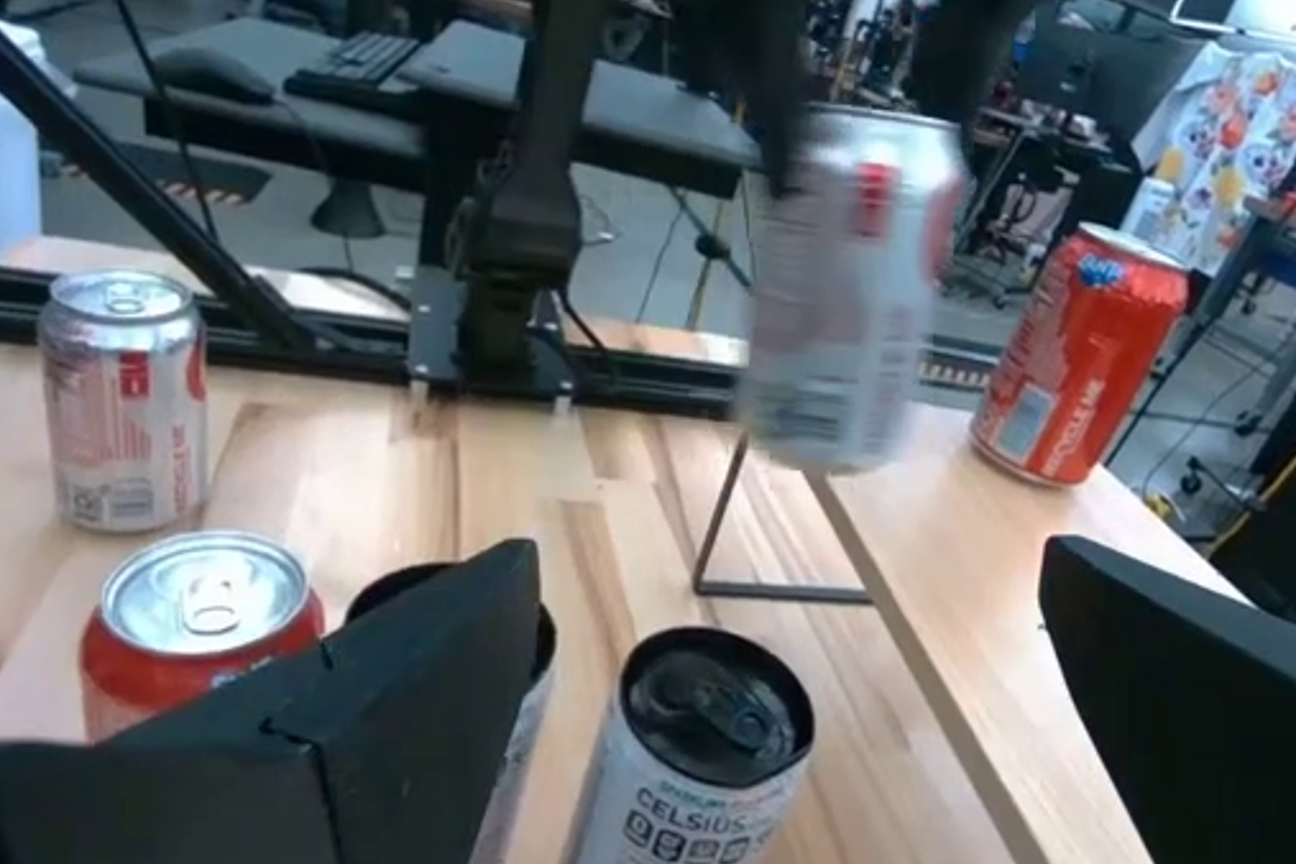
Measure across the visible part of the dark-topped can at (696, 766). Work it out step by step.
True span: about 5.2 cm
Opposite edges: (597, 742), (793, 791)
Span in pixels = sqrt((793 - 597)^2 + (791 - 742)^2) = 202 px
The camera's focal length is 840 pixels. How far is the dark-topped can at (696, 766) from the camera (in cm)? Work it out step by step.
Distance from the camera = focal length * true span / span in pixels = 840 * 5.2 / 202 = 21.6 cm
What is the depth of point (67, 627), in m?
0.36
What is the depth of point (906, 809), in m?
0.41
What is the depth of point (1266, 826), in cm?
7.0
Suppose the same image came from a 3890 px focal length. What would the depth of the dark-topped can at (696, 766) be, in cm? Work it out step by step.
Distance from the camera = focal length * true span / span in pixels = 3890 * 5.2 / 202 = 100.1 cm
